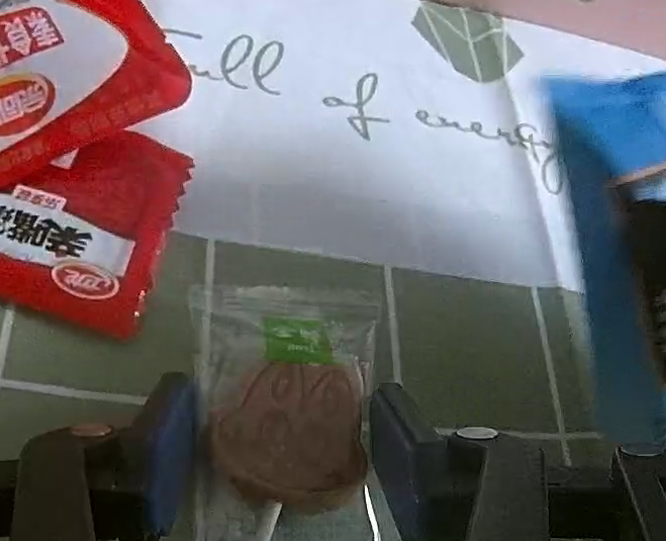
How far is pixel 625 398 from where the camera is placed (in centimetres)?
17.0

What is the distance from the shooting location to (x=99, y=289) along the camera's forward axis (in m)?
0.172

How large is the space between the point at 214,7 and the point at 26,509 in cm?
20.9

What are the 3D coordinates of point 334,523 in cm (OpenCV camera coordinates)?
(0.1, 5.0, 14.3)

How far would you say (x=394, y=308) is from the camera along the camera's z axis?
0.205 metres

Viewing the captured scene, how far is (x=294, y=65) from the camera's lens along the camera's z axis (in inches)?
9.69

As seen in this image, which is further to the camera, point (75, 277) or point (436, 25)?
point (436, 25)

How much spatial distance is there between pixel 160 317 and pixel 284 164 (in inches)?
2.55

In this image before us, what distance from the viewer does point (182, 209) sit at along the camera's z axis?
20.0 cm

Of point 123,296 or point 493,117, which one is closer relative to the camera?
point 123,296

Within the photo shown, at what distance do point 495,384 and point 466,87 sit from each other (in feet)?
0.389

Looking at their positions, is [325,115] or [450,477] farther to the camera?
[325,115]

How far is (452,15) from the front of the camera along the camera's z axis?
0.962 feet

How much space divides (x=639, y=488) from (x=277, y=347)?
0.084 m

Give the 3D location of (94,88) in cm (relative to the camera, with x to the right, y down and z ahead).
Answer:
(-6.3, -4.8, 18.8)

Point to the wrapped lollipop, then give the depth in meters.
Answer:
(290, 429), 0.144 meters

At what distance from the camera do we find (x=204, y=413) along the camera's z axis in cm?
14.6

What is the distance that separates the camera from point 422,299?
209 mm
